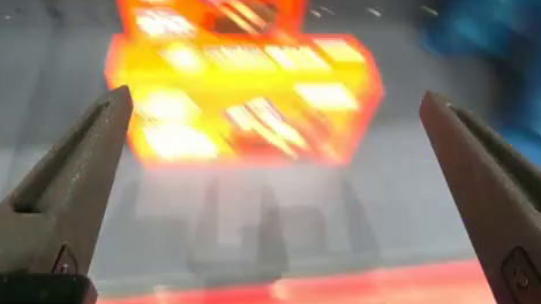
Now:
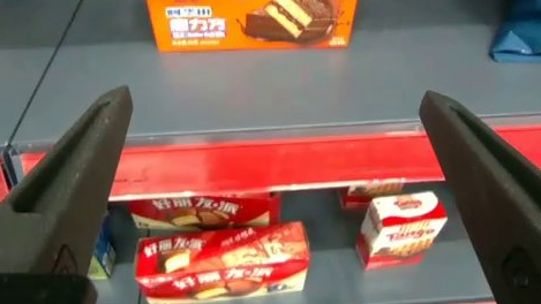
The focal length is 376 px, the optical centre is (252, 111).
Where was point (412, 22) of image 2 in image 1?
[403, 122]
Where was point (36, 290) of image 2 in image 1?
on the gripper
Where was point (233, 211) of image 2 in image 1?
hidden
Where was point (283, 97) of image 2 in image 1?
[276, 233]
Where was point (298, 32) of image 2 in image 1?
[292, 152]
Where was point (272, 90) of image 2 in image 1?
[265, 223]
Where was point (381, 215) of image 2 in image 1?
hidden
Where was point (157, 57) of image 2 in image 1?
[142, 173]
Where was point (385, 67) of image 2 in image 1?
[377, 188]
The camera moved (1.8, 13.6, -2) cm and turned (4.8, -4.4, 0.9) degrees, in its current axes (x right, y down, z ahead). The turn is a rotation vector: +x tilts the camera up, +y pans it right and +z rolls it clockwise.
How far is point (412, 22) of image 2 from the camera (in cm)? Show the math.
In image 1: (403, 122)
Lens distortion: small
With the camera's turn undone = (403, 122) rotated by (-4.8, 4.4, -0.9) degrees = (439, 152)
Disparity in y = 152 - 22 = 130 px
Pixels from centre = 152 - 111 = 41 px
Depth = (focal length * move down - pixels from centre * move ahead) / disparity = (376 * 13.6 - 41 * (-2)) / 130 = (5113.6 - (-82)) / 130 = 5195.6 / 130 = 40.0 cm
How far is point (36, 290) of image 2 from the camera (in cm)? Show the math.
In image 1: it moves with the camera, so can't triangulate
Depth by eye ~ 6.0 cm
